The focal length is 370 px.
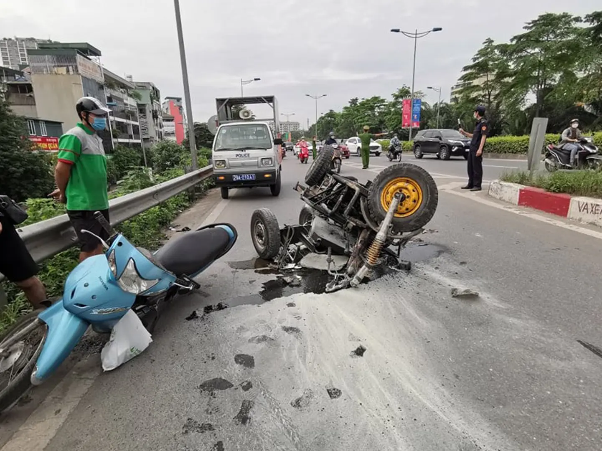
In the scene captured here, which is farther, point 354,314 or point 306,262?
point 306,262

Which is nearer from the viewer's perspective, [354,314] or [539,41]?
[354,314]

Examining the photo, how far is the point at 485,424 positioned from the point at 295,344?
1.26 meters

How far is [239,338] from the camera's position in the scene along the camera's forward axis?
9.07ft

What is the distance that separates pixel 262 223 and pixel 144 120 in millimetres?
65217

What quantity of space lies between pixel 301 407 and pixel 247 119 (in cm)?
1504

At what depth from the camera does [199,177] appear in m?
10.2

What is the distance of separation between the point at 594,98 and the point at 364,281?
99.6 ft

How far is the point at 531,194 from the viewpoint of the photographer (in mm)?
6789

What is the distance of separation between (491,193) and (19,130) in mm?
18195

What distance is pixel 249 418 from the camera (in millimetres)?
1982

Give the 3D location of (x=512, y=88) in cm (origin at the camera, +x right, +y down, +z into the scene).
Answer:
(1644, -1067, 2848)

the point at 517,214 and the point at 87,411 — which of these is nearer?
the point at 87,411

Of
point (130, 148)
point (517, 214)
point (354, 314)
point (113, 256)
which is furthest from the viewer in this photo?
point (130, 148)

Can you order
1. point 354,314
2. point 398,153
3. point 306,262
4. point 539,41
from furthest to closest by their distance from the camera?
point 539,41, point 398,153, point 306,262, point 354,314

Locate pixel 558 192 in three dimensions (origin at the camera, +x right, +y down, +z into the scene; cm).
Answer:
(449, -58, 639)

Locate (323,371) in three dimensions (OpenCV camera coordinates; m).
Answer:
(0.14, 0.93, 2.35)

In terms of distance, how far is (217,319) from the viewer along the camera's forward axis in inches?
121

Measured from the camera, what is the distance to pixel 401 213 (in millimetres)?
3533

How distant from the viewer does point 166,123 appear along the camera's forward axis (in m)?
35.3

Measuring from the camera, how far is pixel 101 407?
212 cm

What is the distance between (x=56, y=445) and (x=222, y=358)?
0.98 m

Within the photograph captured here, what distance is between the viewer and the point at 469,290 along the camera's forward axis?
3352mm
